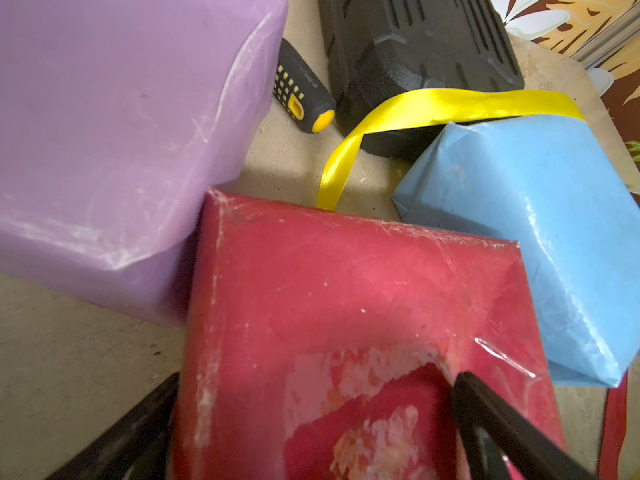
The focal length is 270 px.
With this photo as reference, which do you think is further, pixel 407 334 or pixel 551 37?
pixel 551 37

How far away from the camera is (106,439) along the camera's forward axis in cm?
6.7

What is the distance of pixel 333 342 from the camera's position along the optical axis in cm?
7.6

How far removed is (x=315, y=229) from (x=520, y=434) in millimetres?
71

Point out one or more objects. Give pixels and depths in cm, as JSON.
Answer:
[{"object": "red box", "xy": [359, 290], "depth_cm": 8.3}]

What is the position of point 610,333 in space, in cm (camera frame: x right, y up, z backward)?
(13.7, -4.1, -12.4)

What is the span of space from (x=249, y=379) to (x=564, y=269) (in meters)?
0.146

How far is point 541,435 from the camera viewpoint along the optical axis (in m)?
0.066

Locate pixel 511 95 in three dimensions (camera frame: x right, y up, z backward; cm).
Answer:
(11.9, 8.4, -16.3)

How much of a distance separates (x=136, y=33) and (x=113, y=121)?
30mm

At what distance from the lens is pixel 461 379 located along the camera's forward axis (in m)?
0.089

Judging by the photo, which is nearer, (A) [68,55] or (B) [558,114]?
(A) [68,55]

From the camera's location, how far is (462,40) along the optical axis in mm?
181

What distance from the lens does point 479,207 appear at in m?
0.139

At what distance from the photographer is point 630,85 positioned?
0.464m

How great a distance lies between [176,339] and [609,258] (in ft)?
0.749

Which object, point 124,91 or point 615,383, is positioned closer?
point 124,91

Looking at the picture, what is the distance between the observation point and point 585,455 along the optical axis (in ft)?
0.655
